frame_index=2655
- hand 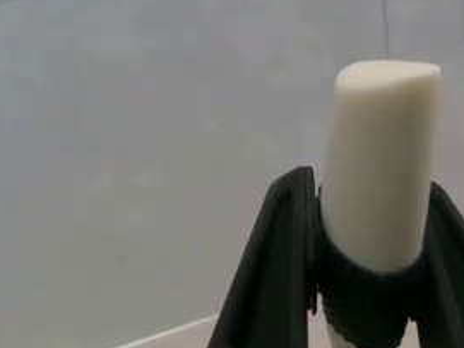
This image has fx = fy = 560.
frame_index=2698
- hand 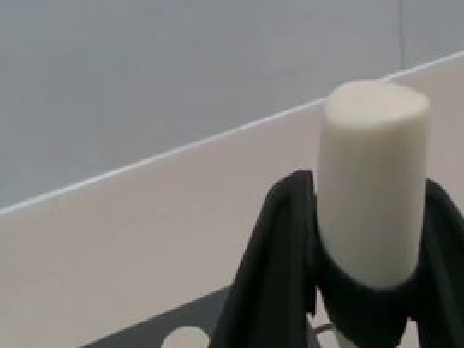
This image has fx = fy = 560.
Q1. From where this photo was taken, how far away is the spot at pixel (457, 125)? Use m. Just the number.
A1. 0.569

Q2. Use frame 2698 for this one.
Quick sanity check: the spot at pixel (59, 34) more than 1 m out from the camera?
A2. nope

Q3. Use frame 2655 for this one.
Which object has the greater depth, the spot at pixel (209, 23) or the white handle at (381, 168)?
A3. spot at pixel (209, 23)

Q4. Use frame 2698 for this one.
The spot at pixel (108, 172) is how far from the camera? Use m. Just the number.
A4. 0.628

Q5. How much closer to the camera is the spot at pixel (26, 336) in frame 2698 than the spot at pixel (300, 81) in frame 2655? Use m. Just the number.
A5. 0.117

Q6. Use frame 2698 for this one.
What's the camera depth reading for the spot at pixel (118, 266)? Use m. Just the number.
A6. 0.536

